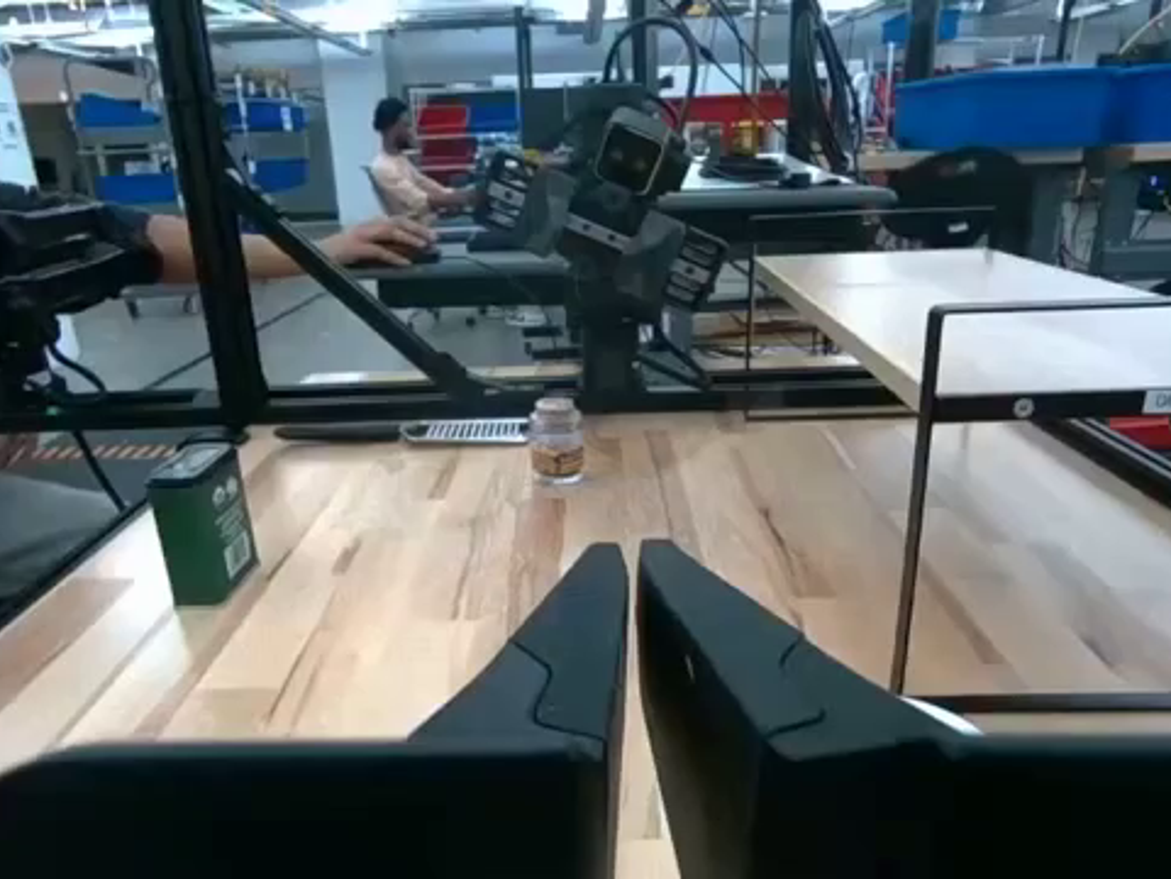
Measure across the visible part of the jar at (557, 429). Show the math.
Real span ≈ 6.3 cm
Endpoints: (557, 399), (557, 482)
Apparent span = 482 − 399 = 83 px
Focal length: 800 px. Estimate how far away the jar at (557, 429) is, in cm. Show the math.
Distance from the camera = focal length × real span / apparent span = 800 × 6.3 / 83 = 60.7 cm
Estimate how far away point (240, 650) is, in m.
0.420
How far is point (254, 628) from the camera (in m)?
0.440
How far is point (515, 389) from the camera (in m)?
0.773
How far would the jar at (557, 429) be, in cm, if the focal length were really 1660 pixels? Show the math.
Distance from the camera = focal length × real span / apparent span = 1660 × 6.3 / 83 = 126.0 cm
